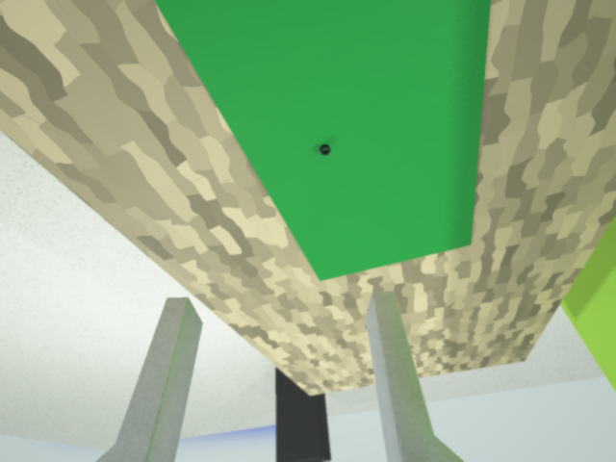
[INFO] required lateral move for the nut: right
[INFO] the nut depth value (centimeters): 33
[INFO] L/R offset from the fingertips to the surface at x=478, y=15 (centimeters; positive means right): +14
